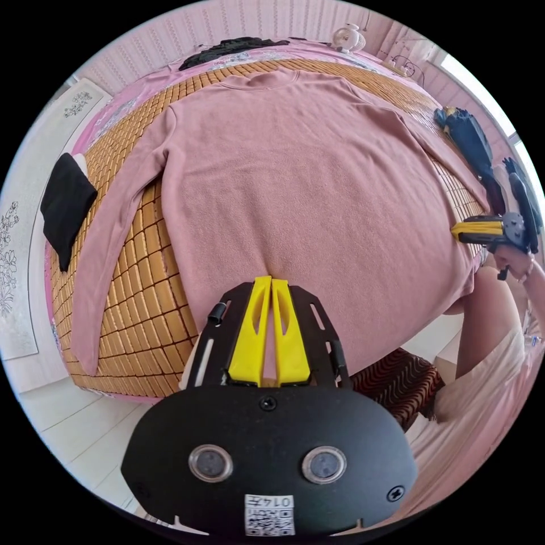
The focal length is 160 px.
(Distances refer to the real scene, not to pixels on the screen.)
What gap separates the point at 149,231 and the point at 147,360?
24.2cm

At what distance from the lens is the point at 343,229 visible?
0.737 feet

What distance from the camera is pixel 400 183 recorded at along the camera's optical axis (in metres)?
0.227

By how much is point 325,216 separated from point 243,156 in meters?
0.177

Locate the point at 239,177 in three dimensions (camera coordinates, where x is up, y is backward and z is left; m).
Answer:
(0.165, -0.228, 0.056)

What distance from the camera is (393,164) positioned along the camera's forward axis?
22.9cm

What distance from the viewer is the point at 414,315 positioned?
223mm

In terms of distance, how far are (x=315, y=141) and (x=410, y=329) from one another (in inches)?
15.68

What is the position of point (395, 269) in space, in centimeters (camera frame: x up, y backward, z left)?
(1.4, -22.1, -20.2)

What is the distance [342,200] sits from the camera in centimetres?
22.6

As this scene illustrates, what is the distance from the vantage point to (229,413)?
0.043 m

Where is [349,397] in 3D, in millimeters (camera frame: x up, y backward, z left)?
(-45, -47, -29)

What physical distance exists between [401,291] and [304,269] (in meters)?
0.177

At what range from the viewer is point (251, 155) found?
9.05 inches

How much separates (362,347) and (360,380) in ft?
1.235

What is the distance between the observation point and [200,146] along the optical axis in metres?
0.231

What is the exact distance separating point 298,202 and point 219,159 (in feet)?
0.538

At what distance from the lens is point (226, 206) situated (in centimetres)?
22.7
